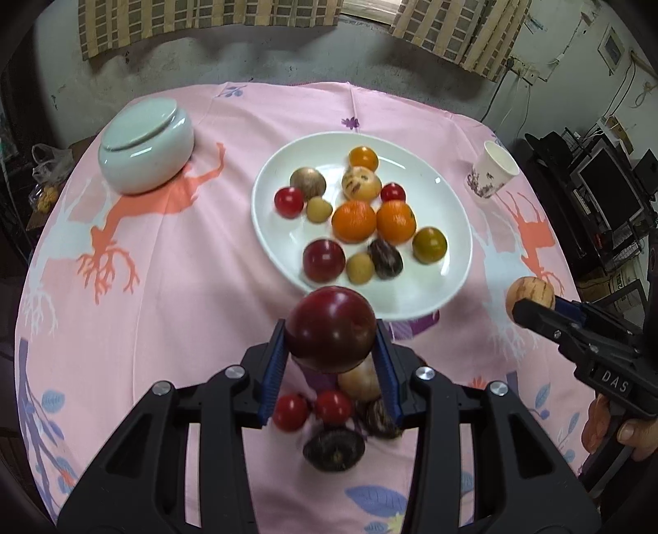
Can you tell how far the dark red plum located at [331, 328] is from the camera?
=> Approximately 9.5 centimeters.
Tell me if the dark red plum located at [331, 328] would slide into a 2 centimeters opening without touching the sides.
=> No
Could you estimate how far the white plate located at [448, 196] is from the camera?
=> About 30.7 centimeters from the camera.
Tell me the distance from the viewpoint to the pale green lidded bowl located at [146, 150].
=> 20.7 centimeters or so.
